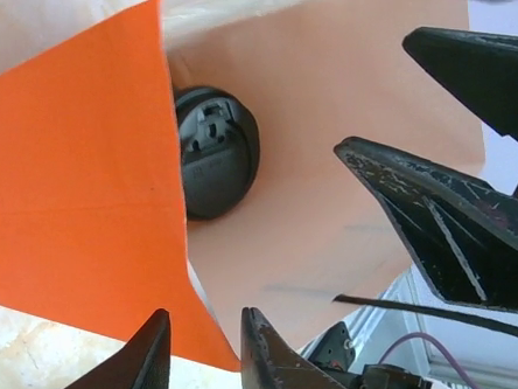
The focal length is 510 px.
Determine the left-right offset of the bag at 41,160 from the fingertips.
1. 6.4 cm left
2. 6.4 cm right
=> 1
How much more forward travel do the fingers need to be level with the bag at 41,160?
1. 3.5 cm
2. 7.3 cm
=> 2
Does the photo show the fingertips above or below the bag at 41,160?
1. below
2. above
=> 1
